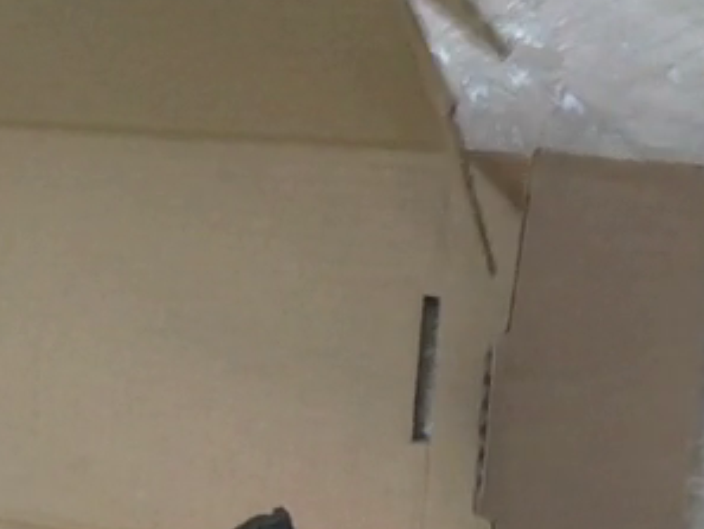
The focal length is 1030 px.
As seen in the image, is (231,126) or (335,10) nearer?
(335,10)

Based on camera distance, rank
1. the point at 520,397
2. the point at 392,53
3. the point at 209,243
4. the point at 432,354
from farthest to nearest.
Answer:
the point at 209,243 > the point at 432,354 > the point at 392,53 > the point at 520,397

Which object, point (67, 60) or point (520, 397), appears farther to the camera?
point (67, 60)

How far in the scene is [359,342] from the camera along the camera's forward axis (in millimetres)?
222

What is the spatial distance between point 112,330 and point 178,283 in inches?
0.78

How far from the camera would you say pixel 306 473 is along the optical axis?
0.224 meters

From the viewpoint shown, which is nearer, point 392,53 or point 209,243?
point 392,53

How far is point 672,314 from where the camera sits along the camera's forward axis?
0.587 feet

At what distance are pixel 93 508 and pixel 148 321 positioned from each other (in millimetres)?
44

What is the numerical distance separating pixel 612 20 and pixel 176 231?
4.21 inches

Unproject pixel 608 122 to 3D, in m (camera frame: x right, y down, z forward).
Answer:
(0.052, -0.029, 0.205)

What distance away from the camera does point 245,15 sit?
0.648 feet

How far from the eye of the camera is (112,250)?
0.249 m

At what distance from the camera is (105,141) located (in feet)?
0.828

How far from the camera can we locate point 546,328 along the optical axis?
6.81 inches

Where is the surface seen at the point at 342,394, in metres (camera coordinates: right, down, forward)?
(-0.001, 0.028, 0.222)

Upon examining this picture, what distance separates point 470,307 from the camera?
0.212m

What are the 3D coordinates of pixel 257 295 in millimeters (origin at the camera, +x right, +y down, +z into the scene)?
(-20, 7, 233)

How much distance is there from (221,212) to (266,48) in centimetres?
4.6

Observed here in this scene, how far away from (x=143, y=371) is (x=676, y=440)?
0.398ft

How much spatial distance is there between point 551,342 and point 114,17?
0.106 meters

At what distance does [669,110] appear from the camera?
0.200m

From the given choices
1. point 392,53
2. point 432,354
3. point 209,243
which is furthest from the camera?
point 209,243
